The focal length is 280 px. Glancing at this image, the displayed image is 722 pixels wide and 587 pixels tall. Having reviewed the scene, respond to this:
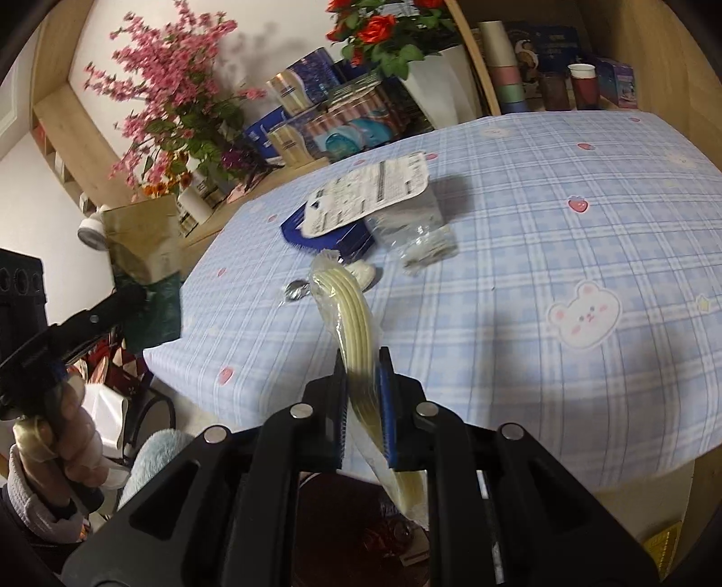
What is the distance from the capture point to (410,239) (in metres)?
0.300

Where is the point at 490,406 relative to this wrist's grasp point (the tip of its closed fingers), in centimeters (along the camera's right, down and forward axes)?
(8.7, 4.4, 3.5)

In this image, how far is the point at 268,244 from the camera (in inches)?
19.68

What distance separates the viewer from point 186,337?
1.439 ft

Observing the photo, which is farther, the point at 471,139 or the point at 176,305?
the point at 471,139

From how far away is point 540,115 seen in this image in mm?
379

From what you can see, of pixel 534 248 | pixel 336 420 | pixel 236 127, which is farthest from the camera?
pixel 236 127

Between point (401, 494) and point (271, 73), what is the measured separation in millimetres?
1197

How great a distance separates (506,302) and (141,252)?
0.270 metres

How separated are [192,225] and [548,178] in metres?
1.509

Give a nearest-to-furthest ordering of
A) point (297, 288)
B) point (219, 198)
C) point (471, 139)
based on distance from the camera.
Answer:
point (297, 288), point (471, 139), point (219, 198)

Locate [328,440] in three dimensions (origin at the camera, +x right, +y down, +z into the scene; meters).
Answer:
(-0.009, 0.042, 0.068)

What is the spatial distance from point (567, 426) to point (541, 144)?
1.285 ft

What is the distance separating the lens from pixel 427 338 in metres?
0.224

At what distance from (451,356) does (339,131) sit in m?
0.587

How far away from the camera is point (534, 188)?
10.67 inches

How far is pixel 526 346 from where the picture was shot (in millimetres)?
177

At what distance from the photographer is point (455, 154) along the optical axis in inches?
15.77

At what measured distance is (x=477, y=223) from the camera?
0.922 feet

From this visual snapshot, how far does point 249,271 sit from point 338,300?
0.398m

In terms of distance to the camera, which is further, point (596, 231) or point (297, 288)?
point (297, 288)

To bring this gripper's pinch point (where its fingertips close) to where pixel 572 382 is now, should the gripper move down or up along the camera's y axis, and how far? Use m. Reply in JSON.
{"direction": "down", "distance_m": 0.027}

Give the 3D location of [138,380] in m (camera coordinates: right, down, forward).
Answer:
(-1.333, 0.547, 1.195)

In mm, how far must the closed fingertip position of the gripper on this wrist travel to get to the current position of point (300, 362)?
161

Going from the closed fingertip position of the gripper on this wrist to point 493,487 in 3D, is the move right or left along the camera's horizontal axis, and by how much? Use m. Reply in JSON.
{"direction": "right", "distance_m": 0.036}

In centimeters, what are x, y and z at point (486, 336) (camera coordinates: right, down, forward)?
(9.7, 3.6, 20.0)

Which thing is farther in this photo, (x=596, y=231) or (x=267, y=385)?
(x=267, y=385)
